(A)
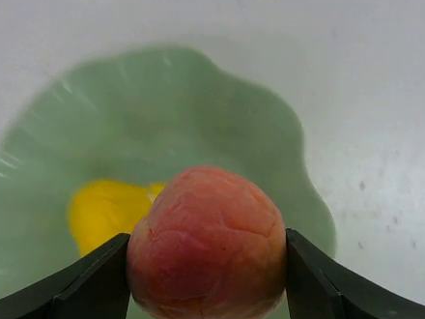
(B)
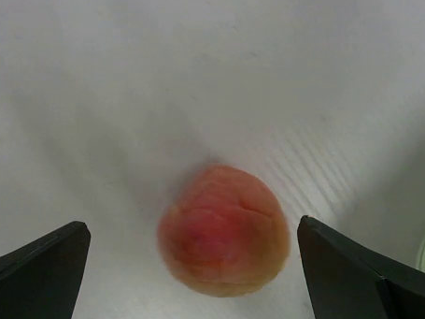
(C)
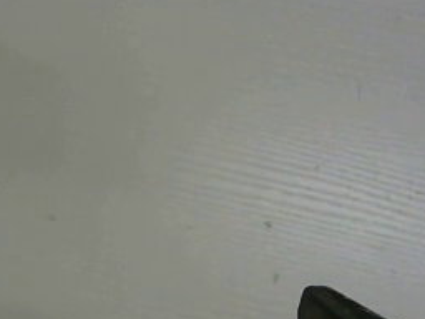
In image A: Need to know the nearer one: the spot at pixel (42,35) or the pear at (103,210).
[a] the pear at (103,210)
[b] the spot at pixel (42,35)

a

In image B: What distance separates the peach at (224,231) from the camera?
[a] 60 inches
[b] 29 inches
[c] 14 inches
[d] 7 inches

d

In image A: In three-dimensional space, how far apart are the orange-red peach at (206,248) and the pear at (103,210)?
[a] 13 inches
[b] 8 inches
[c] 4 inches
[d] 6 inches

d

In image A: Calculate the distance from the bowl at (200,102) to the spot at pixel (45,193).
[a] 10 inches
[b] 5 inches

b

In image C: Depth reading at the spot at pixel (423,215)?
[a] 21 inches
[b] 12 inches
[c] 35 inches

b

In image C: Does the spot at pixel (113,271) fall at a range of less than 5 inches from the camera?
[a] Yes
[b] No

b

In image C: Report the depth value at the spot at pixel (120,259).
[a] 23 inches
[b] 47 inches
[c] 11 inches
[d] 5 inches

c

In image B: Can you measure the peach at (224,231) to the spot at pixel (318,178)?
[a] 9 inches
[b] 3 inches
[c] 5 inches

b

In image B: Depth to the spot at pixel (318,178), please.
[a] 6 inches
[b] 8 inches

b

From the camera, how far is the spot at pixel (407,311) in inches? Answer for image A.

3 inches.

